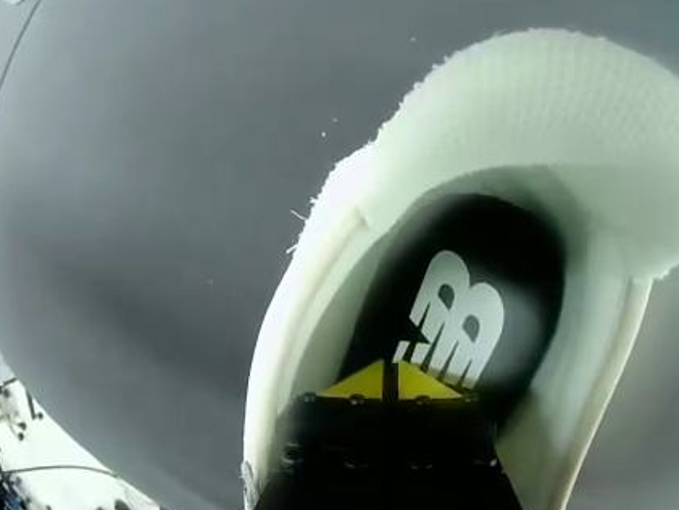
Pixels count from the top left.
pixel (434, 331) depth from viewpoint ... 0.10m
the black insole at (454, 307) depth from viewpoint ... 0.10m
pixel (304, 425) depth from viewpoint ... 0.08m
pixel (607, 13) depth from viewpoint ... 0.11m
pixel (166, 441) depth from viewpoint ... 0.17m
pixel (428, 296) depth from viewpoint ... 0.10m
